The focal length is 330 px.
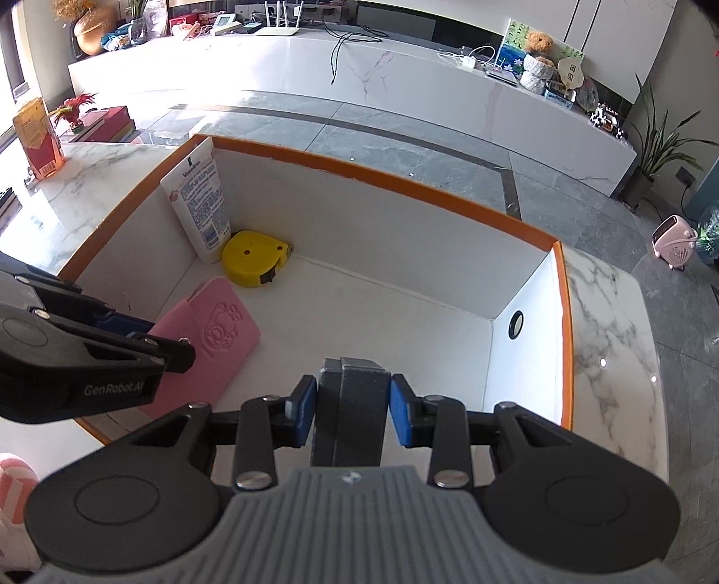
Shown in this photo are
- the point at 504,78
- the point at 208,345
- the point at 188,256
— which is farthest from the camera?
the point at 504,78

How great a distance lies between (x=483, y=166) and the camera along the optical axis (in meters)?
1.23

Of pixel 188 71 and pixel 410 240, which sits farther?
pixel 188 71

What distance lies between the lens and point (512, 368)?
232mm

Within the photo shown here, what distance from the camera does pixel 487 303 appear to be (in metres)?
0.28

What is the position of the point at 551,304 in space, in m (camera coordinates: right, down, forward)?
(0.129, 0.001, 0.196)

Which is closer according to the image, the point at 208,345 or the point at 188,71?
the point at 208,345

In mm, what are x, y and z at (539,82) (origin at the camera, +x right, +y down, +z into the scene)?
(823, -983, 1093)

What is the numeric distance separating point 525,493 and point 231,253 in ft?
0.94

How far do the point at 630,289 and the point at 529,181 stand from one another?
1.05 metres

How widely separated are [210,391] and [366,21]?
1.78m

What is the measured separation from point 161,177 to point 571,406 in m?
0.30

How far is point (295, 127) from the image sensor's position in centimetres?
122.4

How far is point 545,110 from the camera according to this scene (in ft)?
3.72

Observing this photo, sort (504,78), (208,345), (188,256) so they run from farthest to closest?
(504,78), (188,256), (208,345)

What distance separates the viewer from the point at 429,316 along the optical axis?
29.7 cm

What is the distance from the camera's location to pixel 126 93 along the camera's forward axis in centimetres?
144.0

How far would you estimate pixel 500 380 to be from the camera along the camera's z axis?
244mm

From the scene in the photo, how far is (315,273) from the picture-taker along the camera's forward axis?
307 millimetres

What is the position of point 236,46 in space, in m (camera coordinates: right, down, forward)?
(-0.574, -1.239, 1.201)

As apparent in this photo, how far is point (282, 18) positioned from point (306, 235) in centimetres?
165.7

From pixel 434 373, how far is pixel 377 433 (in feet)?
0.53

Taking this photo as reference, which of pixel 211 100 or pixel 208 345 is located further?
pixel 211 100
